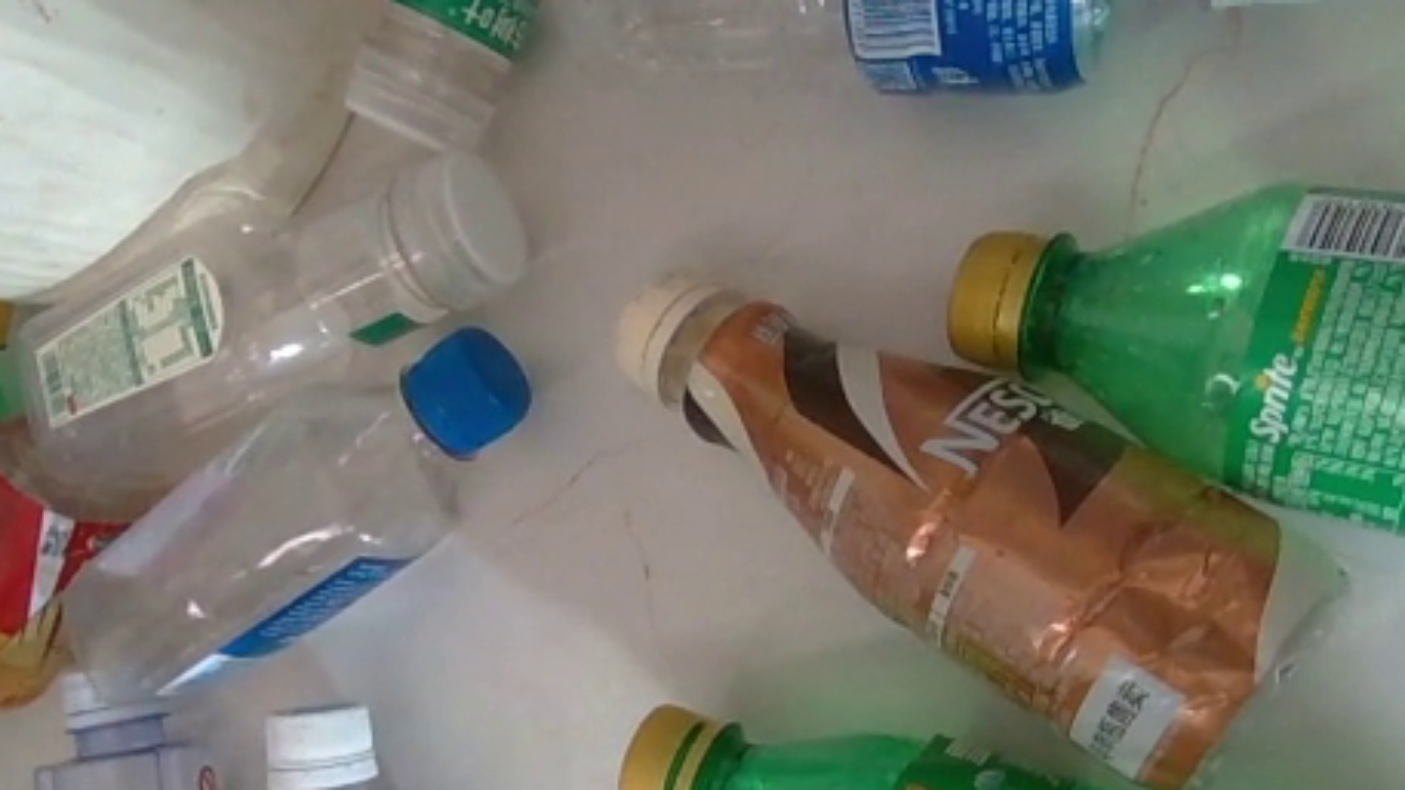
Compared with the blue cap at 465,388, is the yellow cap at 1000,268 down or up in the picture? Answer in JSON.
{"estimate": "up"}
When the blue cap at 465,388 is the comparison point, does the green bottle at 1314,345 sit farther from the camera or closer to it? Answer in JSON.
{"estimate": "closer"}
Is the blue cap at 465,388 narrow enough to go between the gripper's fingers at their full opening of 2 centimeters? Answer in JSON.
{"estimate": false}
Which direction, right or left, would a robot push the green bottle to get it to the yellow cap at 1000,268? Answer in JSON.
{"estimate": "left"}
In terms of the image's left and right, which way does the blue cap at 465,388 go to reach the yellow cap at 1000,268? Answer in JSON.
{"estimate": "right"}
